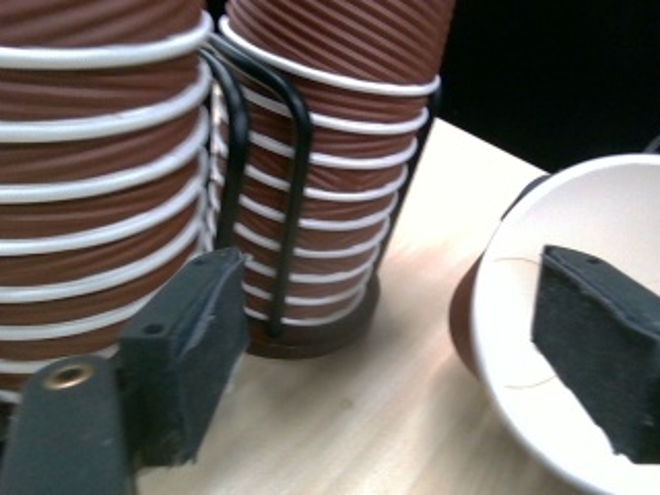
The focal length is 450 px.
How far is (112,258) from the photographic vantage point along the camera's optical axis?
11.5 centimetres

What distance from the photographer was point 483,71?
0.71 meters

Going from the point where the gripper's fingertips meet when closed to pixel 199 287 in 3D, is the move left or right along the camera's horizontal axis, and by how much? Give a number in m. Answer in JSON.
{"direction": "left", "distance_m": 0.039}

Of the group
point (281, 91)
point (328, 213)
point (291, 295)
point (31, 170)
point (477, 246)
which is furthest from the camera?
point (477, 246)

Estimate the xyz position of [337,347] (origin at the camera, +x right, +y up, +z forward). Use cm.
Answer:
(0.4, -4.9, 22.0)

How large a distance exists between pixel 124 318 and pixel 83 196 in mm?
41

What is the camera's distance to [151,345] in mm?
68

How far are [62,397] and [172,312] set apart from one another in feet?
0.06

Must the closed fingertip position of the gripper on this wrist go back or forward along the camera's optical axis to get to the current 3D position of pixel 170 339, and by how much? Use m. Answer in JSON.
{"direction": "back", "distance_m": 0.044}

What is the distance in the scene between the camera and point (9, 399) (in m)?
0.12

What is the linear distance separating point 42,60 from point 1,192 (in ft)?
0.09

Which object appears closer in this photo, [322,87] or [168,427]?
[168,427]

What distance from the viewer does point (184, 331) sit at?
7.2 centimetres

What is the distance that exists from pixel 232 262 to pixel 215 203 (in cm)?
6.2

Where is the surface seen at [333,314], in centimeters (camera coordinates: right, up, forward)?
(0.2, -3.2, 21.7)

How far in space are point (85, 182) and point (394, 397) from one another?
6.46 inches

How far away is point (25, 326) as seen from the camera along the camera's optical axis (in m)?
0.12

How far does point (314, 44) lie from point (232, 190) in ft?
0.18

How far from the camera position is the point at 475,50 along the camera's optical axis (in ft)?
2.34

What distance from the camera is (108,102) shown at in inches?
3.68

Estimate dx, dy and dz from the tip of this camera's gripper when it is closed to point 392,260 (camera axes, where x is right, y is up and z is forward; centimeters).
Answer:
(2.7, -0.2, 18.3)

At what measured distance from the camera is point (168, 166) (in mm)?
112

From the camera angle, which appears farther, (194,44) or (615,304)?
(194,44)

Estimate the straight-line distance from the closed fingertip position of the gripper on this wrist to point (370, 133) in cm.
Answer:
6.6

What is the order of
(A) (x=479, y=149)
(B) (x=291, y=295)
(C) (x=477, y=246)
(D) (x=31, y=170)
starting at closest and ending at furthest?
(D) (x=31, y=170) < (B) (x=291, y=295) < (C) (x=477, y=246) < (A) (x=479, y=149)

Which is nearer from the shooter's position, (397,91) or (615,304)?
(615,304)

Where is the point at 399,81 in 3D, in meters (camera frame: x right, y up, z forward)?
(0.024, 0.058, 0.154)
